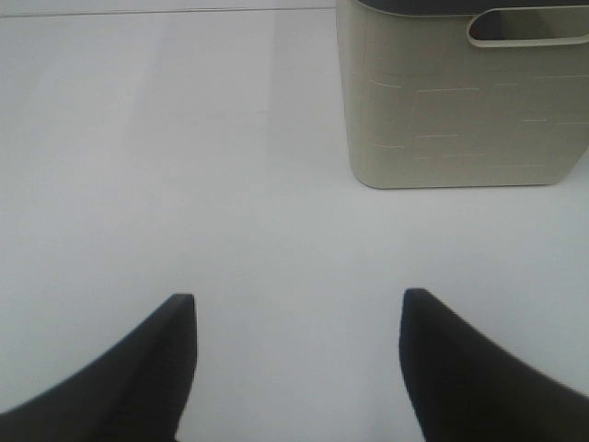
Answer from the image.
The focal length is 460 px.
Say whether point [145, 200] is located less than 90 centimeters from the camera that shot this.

Yep.

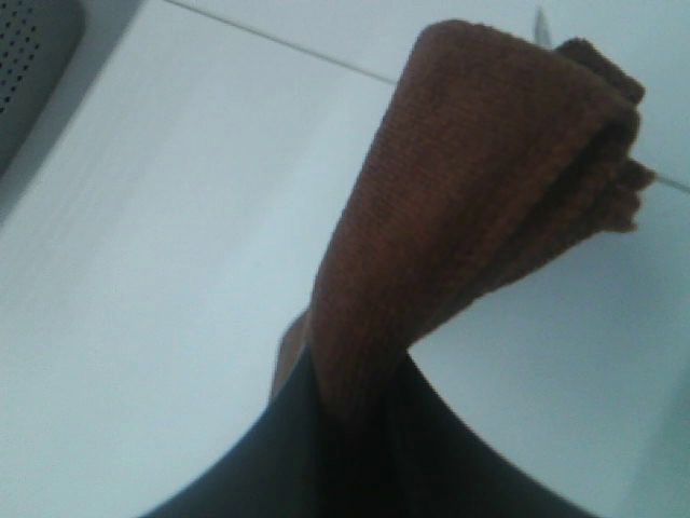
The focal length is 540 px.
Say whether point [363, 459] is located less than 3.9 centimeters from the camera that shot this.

Nope.

